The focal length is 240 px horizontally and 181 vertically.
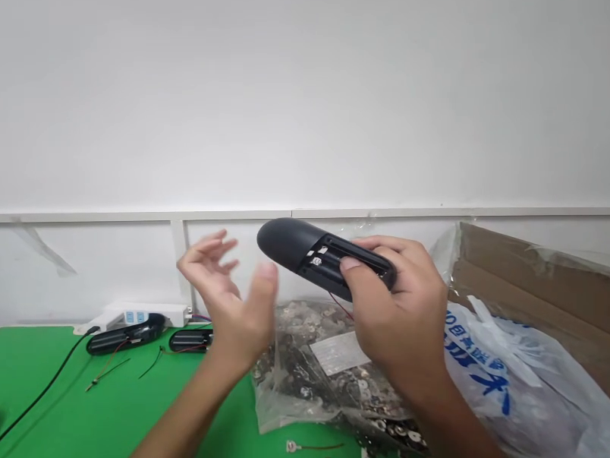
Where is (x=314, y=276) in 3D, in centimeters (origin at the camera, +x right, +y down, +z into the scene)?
(0.7, 5.3, 21.0)

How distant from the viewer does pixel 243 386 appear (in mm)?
382

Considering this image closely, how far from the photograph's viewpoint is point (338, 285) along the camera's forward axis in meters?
0.201

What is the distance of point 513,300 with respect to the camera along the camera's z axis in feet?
1.664

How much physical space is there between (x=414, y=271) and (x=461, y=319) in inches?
13.01

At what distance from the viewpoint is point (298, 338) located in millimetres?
429

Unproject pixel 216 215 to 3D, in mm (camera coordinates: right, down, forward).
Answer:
(-172, -35, 439)

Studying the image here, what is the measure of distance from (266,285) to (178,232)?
0.334m

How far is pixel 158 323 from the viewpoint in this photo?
445 millimetres

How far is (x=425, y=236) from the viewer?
59.8 cm

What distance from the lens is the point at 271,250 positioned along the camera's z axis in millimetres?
228

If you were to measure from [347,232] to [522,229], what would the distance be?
14.57 inches

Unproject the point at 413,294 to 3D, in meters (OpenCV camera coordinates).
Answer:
(0.073, 0.060, 0.187)

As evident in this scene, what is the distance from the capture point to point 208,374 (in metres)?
0.204

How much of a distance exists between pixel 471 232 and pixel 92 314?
2.876ft

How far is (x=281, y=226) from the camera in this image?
22.8cm
